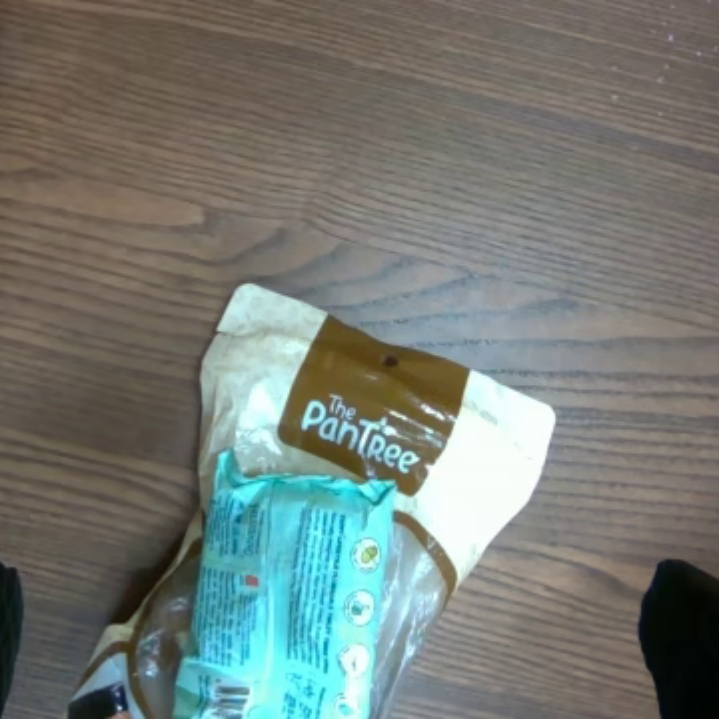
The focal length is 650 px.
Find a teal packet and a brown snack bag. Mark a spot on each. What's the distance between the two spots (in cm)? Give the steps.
Teal packet: pixel (280, 658), depth ≈ 24.5 cm
Brown snack bag: pixel (332, 402), depth ≈ 27.1 cm
Offset across the image ≈ 9.8 cm
Depth offset = 27.1 - 24.5 = 2.6 cm
Straight-line distance = √(offset across the image² + depth offset²) = √(9.8² + 2.6²) = 10.1 cm
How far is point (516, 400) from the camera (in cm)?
28.7
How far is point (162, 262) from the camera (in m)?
0.306
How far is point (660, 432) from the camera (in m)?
0.317
